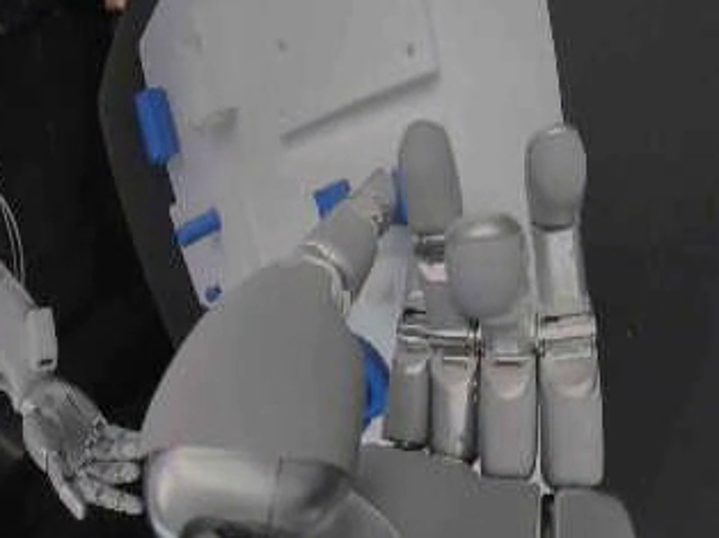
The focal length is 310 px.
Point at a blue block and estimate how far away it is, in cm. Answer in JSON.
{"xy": [152, 106], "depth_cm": 24.7}
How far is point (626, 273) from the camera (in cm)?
11.3
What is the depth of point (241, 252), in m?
0.255
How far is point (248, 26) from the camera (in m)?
0.173
